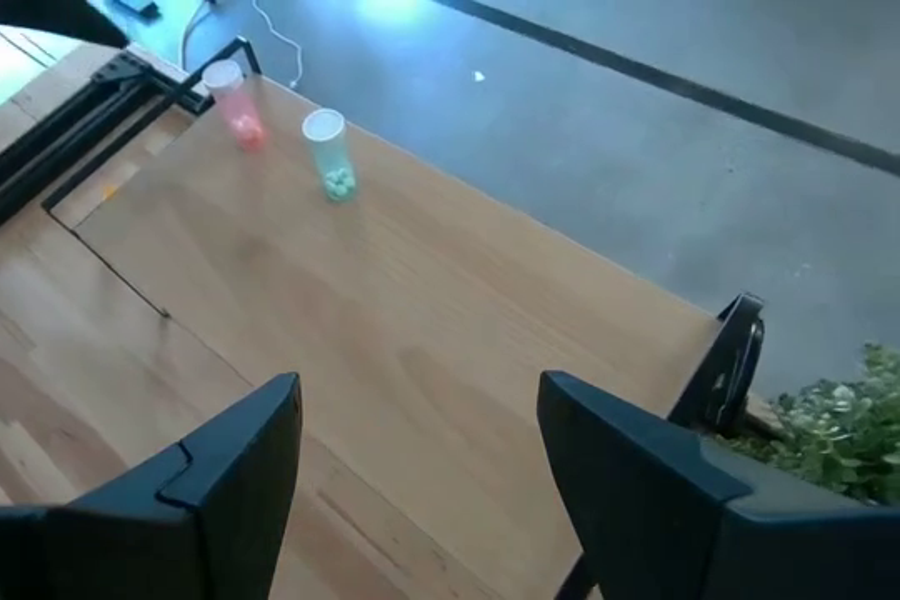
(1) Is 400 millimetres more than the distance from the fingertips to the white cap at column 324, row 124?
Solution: yep
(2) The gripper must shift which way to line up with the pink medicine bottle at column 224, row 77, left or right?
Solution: left
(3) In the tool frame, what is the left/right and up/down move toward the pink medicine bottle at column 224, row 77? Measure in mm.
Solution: left: 130 millimetres, then up: 71 millimetres
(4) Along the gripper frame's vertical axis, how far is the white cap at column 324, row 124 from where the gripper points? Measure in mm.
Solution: up: 40 millimetres
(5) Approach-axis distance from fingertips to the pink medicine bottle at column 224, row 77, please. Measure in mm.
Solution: 358 millimetres
